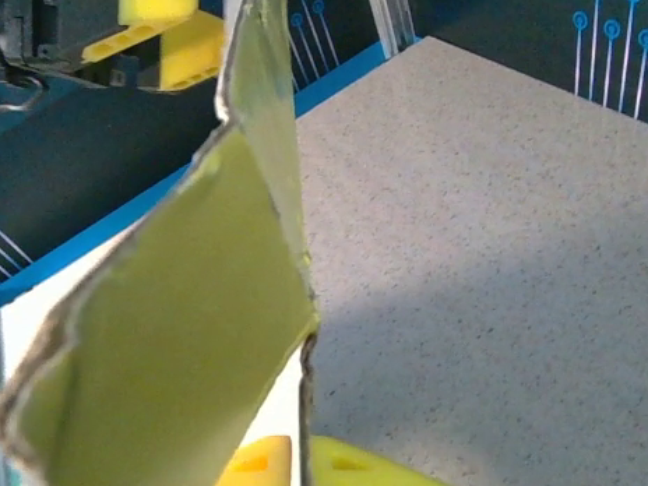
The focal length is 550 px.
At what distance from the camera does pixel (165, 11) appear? 0.256 meters
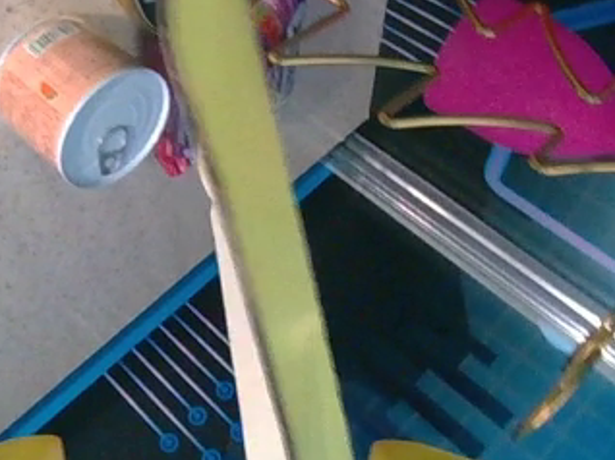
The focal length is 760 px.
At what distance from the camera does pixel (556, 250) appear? 0.764 meters
